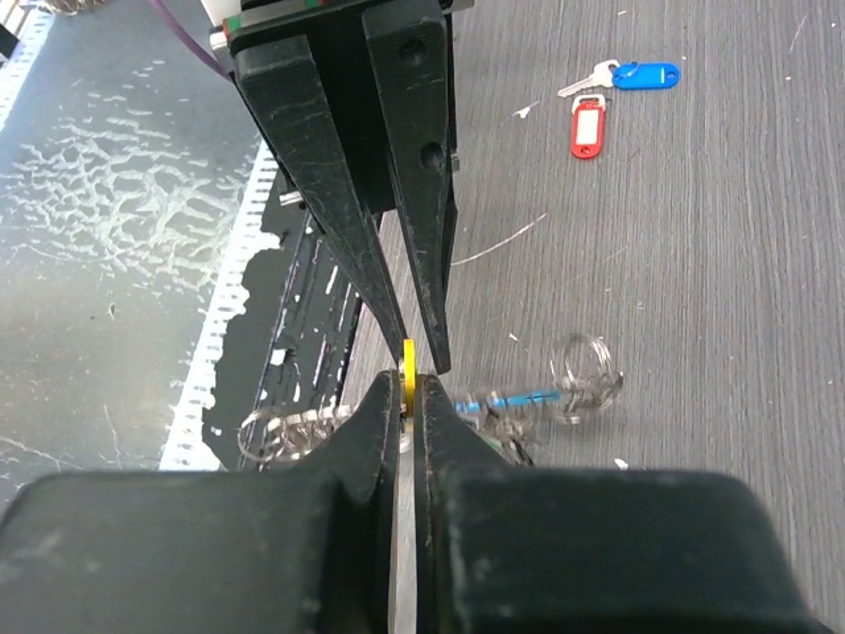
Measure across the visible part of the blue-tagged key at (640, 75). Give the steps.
True size: about 4.9 cm
Opposite edges: (613, 75), (680, 75)
Size in the image = 680 - 613 = 67 px
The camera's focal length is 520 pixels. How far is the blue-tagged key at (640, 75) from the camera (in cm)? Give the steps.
Depth = focal length * true size / size in the image = 520 * 4.9 / 67 = 38.0 cm
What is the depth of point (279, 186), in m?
0.443
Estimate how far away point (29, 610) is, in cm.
3.0
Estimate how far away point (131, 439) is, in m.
0.398
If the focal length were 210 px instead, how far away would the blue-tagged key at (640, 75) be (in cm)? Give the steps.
Depth = focal length * true size / size in the image = 210 * 4.9 / 67 = 15.4 cm
